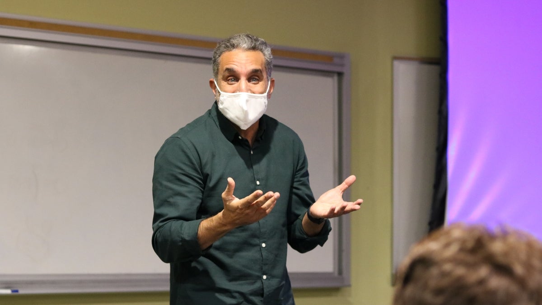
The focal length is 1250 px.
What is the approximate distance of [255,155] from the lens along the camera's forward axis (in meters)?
3.76

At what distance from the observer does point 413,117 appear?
7391mm

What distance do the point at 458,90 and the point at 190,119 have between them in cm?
152

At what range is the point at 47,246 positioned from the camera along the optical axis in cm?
577

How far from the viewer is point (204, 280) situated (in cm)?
346

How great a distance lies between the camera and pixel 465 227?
1.21m

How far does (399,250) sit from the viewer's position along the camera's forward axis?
23.8 ft

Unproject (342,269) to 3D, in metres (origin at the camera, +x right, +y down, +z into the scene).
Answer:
(0.40, 0.66, 6.97)

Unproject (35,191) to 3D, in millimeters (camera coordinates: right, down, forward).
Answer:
(-1084, 181, 5750)

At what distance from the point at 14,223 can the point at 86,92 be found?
2.49 feet

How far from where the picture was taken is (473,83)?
22.6 ft

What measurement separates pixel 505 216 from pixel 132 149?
6.64 feet

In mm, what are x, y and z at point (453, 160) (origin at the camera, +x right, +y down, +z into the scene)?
(1008, 45, 6895)

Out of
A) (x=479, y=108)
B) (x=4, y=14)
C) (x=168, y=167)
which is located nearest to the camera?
(x=168, y=167)

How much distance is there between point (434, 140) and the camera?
7437 mm

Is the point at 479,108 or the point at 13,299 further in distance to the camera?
the point at 479,108

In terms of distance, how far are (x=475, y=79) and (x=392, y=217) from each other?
3.16 ft

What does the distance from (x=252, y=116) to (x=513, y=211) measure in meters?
3.30

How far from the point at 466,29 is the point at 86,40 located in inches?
86.6

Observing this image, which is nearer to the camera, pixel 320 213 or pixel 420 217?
pixel 320 213

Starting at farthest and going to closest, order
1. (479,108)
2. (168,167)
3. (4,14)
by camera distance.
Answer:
(479,108), (4,14), (168,167)

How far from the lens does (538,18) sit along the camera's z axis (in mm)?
6766
